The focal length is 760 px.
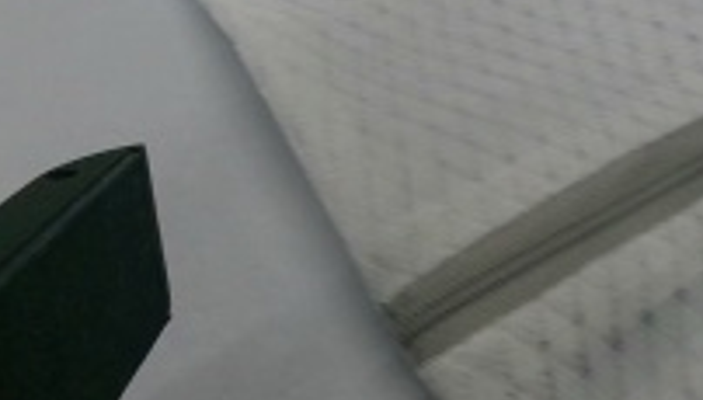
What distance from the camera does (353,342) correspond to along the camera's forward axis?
0.125 metres

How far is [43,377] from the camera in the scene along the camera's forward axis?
77mm

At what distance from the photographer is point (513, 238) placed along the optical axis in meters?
0.128

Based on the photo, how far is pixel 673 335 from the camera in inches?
4.63

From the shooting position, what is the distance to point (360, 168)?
0.460 ft

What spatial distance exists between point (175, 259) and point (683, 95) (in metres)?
0.099

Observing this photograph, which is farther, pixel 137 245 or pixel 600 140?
pixel 600 140

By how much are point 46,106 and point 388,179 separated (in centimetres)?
6.9

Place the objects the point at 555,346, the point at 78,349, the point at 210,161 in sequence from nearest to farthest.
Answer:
the point at 78,349, the point at 555,346, the point at 210,161

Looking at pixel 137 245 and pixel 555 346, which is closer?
pixel 137 245

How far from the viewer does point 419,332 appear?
4.79 inches

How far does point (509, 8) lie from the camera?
0.154 m

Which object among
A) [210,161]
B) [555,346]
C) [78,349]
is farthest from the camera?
[210,161]

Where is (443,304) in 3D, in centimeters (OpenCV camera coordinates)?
(1.5, 1.7, 12.3)

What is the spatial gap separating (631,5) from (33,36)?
124mm

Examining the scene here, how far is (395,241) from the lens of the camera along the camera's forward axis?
0.130 metres

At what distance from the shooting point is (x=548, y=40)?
0.488 feet

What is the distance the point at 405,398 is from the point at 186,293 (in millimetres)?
41

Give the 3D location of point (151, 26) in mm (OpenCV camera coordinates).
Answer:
(-41, -36, 162)

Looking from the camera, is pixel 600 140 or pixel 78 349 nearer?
pixel 78 349

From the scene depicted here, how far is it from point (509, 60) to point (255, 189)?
2.18 inches

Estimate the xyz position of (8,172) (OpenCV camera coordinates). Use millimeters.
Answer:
(-63, -5, 147)
